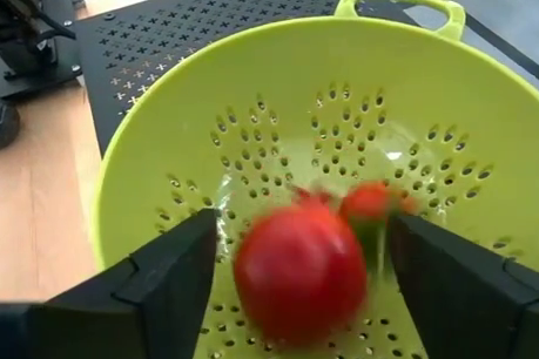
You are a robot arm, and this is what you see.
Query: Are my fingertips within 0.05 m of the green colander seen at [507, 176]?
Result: No
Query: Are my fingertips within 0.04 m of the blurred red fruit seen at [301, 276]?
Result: Yes
